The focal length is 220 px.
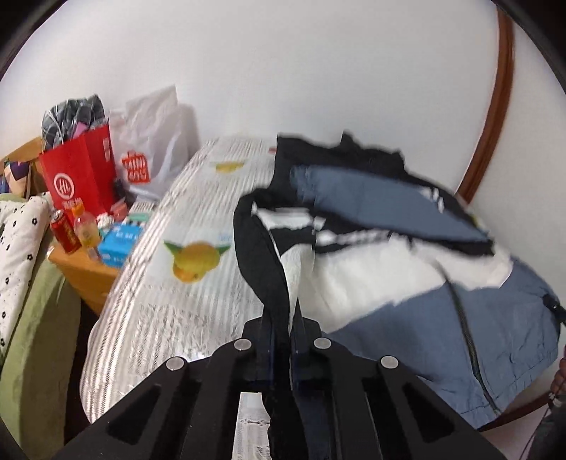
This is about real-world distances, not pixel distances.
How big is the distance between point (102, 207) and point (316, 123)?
657 millimetres

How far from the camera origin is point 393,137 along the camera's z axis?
22.09 inches

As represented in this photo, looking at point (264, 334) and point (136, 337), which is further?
point (136, 337)

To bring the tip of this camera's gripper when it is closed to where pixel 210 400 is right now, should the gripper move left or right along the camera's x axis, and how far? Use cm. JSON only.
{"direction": "left", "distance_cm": 2.0}

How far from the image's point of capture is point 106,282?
16.17 inches

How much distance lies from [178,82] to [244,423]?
0.726m

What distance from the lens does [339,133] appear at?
567 mm

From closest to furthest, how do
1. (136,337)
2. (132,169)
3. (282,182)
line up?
(136,337), (282,182), (132,169)

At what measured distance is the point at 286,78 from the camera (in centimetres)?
45.8

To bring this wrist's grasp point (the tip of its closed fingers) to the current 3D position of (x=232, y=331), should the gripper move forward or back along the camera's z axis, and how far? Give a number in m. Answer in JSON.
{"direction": "forward", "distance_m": 0.054}

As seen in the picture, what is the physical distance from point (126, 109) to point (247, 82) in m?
0.325

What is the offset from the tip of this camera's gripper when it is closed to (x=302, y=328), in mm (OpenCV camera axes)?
(9, 0, -46)

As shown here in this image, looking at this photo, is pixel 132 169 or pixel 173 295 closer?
pixel 173 295

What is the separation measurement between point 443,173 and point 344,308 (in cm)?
78.2

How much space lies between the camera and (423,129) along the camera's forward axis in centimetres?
52.6

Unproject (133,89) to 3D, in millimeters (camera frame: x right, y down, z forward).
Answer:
(-453, -476, 423)

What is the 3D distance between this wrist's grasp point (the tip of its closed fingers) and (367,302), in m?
0.112

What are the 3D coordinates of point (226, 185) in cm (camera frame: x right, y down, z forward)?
(-9.5, -10.2, 36.0)

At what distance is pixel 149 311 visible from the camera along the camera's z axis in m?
0.181

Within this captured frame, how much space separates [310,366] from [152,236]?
0.266m

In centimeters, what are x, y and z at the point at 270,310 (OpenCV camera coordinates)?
(-0.5, 3.1, 9.8)

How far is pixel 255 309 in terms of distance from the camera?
20.6 cm

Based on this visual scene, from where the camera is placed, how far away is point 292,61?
424 mm

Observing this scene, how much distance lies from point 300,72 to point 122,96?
0.557 metres

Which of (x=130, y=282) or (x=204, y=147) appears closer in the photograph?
(x=130, y=282)

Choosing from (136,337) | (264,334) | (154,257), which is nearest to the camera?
(264,334)

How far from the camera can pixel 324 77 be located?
1.486 ft
